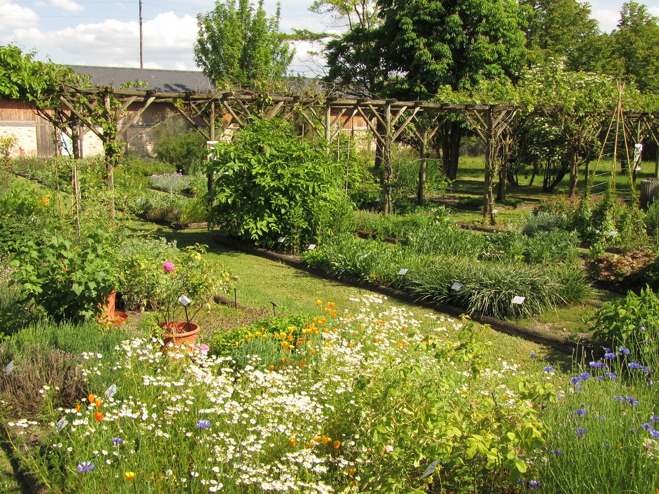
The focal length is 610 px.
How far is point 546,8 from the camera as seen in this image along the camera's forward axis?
28539 millimetres

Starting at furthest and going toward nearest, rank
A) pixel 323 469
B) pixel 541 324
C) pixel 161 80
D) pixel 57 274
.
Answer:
pixel 161 80, pixel 541 324, pixel 57 274, pixel 323 469

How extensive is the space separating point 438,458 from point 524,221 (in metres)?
9.74

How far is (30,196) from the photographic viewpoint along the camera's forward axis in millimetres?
11040

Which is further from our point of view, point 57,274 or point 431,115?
point 431,115

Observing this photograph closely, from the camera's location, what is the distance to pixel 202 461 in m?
3.01

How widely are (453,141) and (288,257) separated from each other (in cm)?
1482

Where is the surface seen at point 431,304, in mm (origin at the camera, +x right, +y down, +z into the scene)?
(1269, 722, 7546)

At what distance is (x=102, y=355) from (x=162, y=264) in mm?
2923

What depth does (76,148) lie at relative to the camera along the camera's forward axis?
38.7ft

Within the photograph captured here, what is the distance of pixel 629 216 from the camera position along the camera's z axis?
1057 centimetres

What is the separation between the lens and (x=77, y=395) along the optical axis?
4.25m

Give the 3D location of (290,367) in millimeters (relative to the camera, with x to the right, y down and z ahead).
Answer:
(-251, 789, 3934)

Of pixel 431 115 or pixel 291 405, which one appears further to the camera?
pixel 431 115

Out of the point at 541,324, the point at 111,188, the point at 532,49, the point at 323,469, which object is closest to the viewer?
the point at 323,469

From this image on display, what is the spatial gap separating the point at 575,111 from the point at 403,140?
614 cm

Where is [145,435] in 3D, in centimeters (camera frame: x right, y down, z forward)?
(-94, 96, 307)

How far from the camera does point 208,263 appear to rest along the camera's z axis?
640 cm

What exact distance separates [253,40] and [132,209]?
1607 cm

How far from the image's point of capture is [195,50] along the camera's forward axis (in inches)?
1166

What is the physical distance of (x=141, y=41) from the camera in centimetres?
4382

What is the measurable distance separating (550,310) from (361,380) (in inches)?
193

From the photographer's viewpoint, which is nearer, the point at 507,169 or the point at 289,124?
the point at 289,124
